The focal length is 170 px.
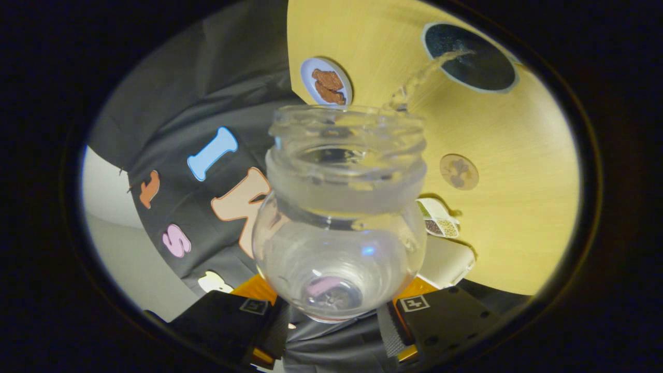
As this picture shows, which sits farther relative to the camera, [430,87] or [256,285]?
[430,87]

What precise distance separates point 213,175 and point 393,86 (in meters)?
0.794

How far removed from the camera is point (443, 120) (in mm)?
227

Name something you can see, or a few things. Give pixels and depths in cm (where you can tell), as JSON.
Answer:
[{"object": "small plate", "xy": [326, 81], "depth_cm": 33.3}, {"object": "cup", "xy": [471, 57]}, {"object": "round brown coaster", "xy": [459, 171], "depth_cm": 27.7}, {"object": "table", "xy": [518, 171]}, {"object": "clear bottle", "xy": [339, 217]}]

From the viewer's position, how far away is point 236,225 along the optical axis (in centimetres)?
64.5

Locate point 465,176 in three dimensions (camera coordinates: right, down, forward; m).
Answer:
(0.262, -0.038, 0.269)

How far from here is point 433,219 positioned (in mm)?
426

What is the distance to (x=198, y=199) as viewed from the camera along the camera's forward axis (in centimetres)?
62.7

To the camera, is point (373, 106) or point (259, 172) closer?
point (373, 106)

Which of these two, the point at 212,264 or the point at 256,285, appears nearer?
the point at 256,285

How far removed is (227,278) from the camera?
626 millimetres

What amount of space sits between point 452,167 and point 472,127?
0.392 ft

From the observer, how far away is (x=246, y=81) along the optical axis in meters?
0.610

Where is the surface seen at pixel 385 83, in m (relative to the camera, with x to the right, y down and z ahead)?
(0.097, -0.246, 0.253)

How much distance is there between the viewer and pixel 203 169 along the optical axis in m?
0.631

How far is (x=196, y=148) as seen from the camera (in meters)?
0.622

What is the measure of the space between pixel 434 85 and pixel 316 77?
11.60 inches

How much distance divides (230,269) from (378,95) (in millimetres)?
959
